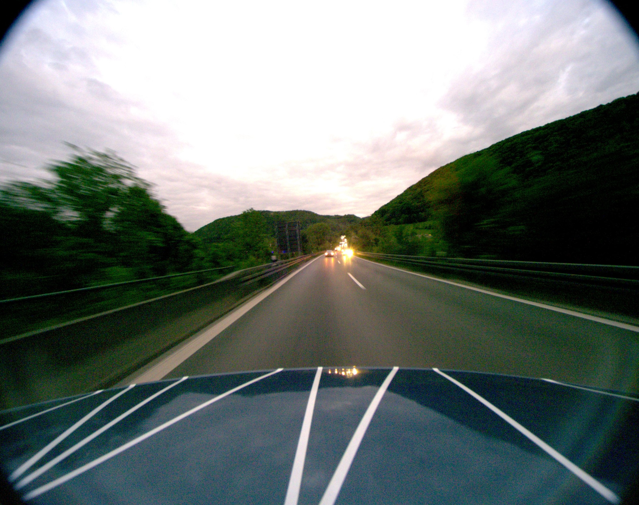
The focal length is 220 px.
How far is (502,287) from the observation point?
8183 millimetres

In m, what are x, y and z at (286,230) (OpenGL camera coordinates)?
(-6.25, 4.38, -40.98)

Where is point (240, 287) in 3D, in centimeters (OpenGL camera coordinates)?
(-272, -111, -761)

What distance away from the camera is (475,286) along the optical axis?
9.33 metres

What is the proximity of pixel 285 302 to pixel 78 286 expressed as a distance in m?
13.1

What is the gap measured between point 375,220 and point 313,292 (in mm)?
70075

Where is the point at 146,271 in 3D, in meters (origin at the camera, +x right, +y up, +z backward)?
(-15.24, -1.41, -19.59)

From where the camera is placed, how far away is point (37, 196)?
681 inches

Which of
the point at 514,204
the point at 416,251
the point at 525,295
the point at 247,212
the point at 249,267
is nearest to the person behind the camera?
the point at 525,295

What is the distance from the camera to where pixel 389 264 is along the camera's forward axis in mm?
22887

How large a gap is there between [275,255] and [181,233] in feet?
52.2

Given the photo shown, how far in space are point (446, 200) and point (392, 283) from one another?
20.7 feet

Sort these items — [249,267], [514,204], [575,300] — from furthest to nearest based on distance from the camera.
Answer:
[249,267], [514,204], [575,300]

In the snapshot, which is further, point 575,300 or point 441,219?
point 441,219

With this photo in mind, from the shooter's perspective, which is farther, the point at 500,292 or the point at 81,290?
the point at 81,290

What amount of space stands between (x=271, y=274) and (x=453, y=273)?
29.2 ft

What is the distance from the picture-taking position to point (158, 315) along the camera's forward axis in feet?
12.5

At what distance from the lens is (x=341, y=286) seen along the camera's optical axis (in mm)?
11009

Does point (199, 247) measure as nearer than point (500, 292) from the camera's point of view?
No

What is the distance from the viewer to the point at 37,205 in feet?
57.1

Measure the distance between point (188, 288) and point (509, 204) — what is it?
19.8 m

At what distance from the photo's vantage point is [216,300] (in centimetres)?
580

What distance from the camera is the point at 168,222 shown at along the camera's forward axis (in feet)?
102
